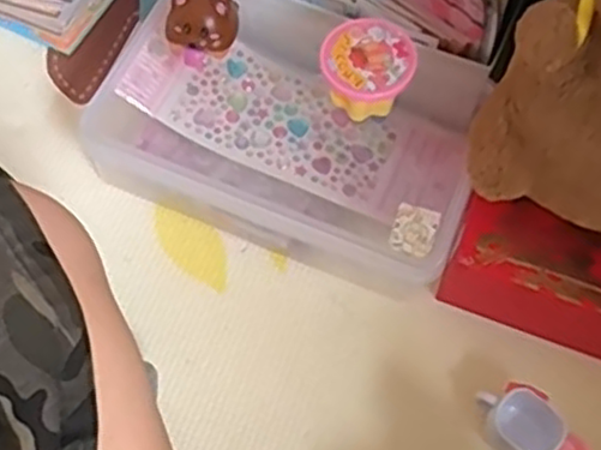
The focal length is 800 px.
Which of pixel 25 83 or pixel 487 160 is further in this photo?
pixel 25 83

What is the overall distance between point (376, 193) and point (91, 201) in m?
0.228

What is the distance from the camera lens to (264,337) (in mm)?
597

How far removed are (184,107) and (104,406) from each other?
30.4 centimetres

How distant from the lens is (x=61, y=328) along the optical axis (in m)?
0.394

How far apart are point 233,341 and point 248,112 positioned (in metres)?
0.189

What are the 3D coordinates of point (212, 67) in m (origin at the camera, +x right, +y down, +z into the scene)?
(-0.072, -0.130, 0.659)

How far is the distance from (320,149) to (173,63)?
0.454 feet

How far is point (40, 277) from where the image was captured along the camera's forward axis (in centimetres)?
39.9

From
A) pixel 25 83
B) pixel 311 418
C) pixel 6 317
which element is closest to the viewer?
pixel 6 317

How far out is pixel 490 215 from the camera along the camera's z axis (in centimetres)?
56.9

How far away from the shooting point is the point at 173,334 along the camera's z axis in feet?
1.958

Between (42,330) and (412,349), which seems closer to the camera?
(42,330)

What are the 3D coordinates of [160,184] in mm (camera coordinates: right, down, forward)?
(-109, -32, 616)

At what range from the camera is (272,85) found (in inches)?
26.40

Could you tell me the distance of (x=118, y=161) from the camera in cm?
60.7

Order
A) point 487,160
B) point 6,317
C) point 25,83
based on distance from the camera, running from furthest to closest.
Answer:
point 25,83 > point 487,160 > point 6,317

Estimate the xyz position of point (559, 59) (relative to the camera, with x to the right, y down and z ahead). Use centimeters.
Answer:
(14.7, -9.4, 46.0)

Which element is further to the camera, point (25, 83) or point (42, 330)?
point (25, 83)

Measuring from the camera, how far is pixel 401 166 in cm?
64.9

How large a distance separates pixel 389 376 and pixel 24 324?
0.293m

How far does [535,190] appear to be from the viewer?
0.529 metres

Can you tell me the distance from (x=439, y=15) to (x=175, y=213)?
255mm
